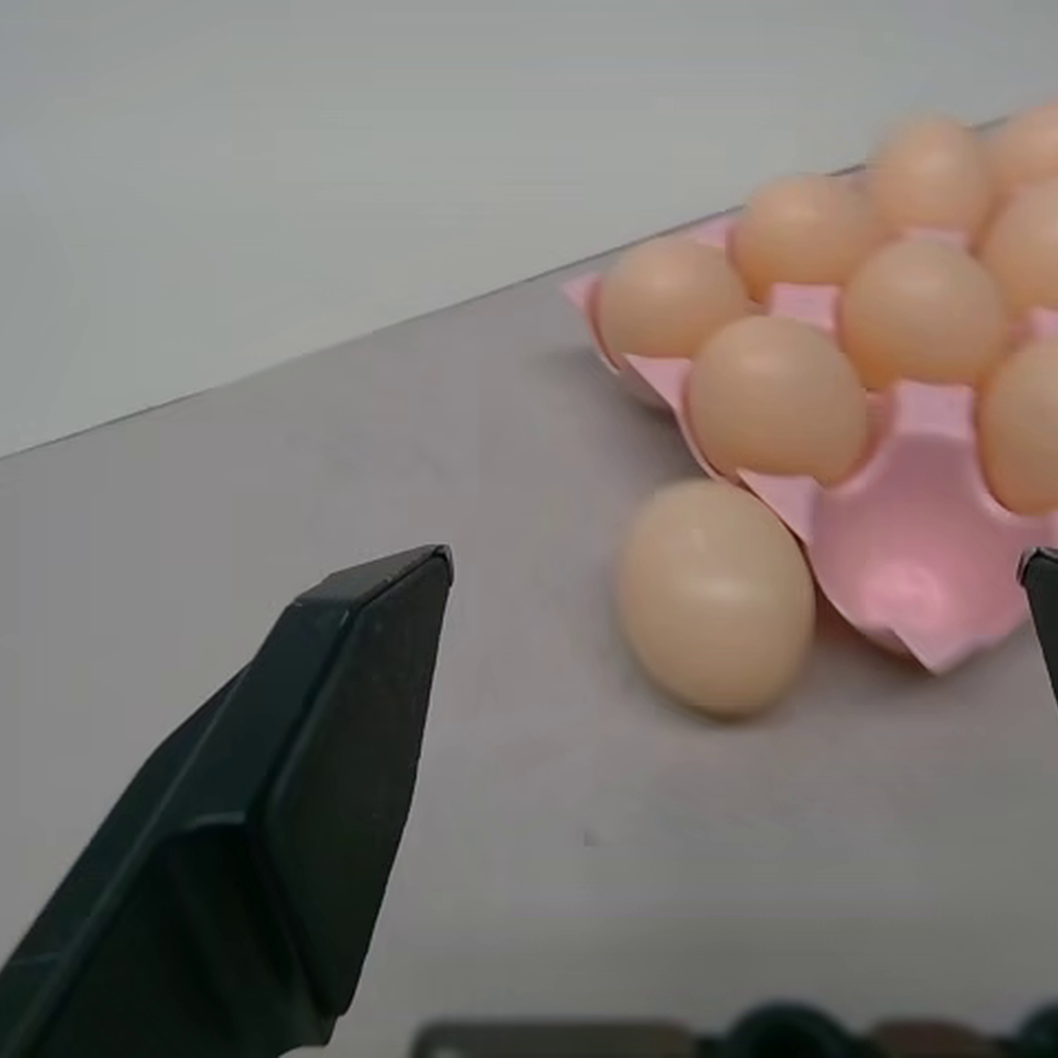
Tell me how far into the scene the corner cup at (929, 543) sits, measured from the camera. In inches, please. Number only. 7.6
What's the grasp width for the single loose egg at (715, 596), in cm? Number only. 4.5
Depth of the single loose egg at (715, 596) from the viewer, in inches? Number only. 6.4
